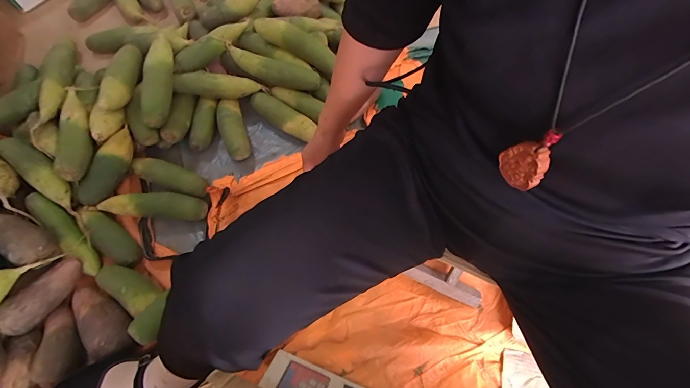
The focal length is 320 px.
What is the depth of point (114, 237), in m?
0.623
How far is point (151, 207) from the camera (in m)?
0.654
